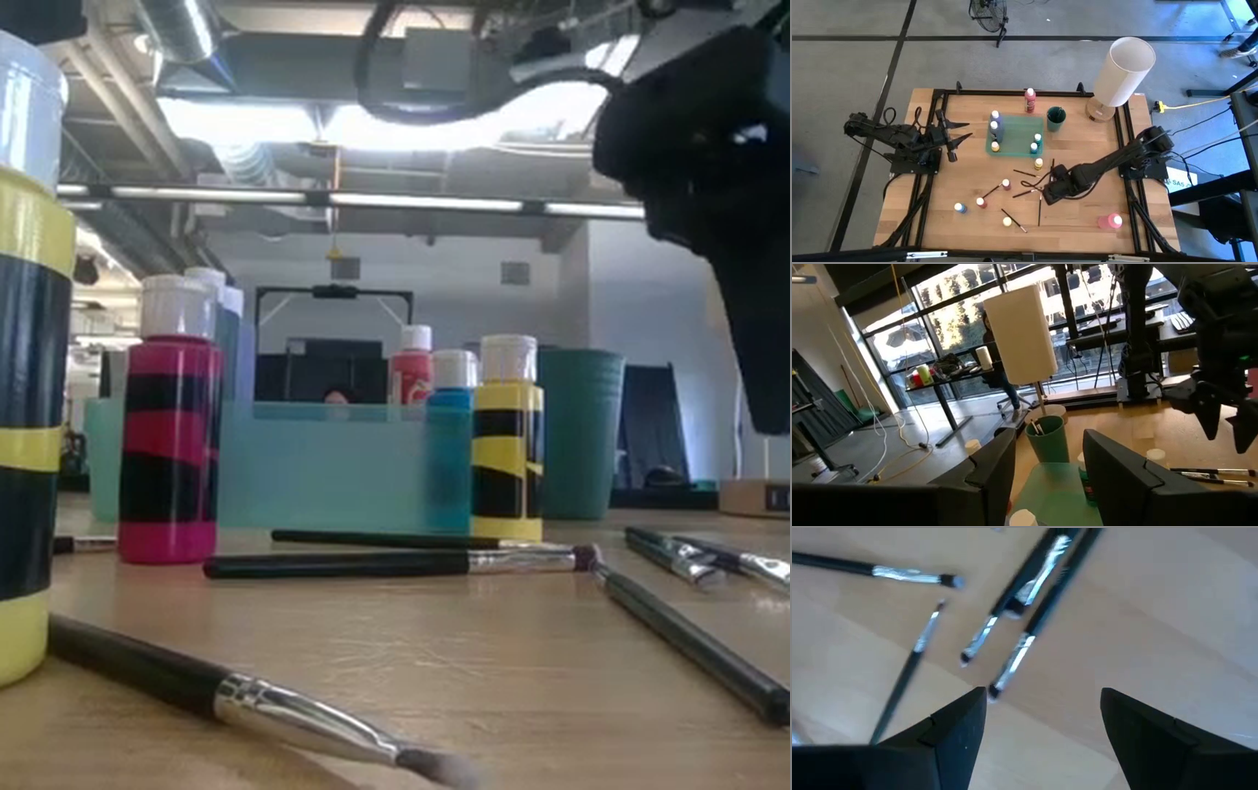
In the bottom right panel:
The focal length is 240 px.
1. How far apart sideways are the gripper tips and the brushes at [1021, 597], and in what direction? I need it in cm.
Compared with the fingertips, the brushes at [1021, 597] sits off to the side by 1.2 cm to the left.
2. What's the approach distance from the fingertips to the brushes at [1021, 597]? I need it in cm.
The along-axis distance from the fingertips to the brushes at [1021, 597] works out to 4.7 cm.
